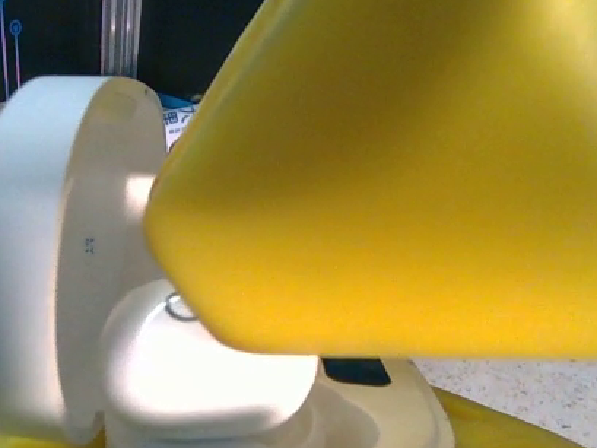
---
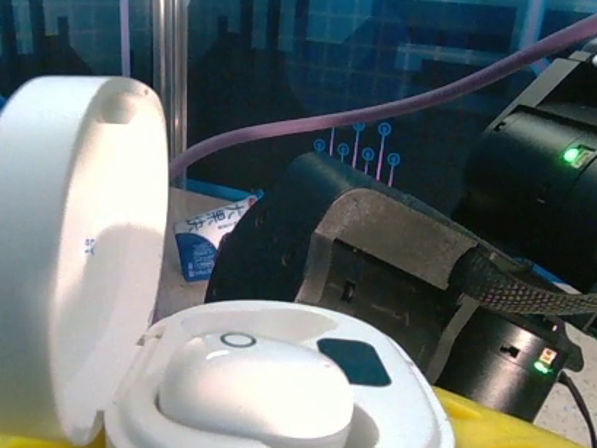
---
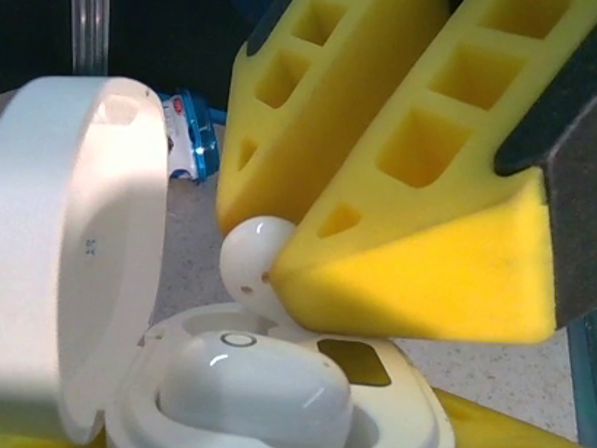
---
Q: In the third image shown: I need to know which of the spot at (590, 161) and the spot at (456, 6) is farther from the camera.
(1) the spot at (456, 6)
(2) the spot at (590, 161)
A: 1
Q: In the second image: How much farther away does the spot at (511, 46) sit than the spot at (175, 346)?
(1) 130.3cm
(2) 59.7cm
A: 2
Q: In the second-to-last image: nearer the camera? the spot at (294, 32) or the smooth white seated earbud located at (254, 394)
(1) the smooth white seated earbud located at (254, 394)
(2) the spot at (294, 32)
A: 1
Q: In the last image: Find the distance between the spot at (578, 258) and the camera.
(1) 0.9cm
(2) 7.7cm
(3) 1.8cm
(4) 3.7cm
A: 2
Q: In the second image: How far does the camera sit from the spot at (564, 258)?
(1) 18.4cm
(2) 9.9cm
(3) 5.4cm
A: 1
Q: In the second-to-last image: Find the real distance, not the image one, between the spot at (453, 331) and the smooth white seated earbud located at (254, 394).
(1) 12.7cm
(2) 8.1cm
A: 1
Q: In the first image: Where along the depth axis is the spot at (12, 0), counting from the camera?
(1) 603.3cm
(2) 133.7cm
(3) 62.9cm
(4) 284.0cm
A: 3
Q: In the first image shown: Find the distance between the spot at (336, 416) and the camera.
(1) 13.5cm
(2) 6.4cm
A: 2
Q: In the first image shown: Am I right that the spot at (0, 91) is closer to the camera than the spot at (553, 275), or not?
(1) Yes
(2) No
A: 2
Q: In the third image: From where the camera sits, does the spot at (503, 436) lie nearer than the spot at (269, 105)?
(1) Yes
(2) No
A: 1
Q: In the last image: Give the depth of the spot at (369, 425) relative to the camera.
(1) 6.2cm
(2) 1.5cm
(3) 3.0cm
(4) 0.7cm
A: 1
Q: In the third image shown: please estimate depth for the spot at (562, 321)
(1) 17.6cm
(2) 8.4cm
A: 2
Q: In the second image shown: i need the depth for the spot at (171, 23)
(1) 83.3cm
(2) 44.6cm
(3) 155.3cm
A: 1
